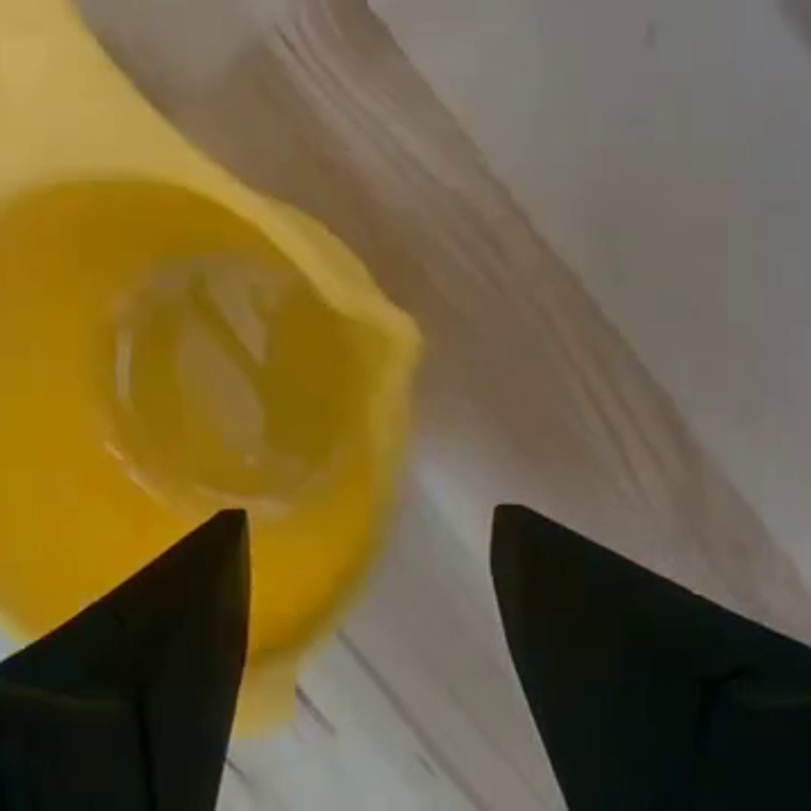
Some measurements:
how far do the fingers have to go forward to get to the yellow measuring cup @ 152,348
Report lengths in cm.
I'd say 3.8cm.

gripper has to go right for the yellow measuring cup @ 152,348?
Nope.

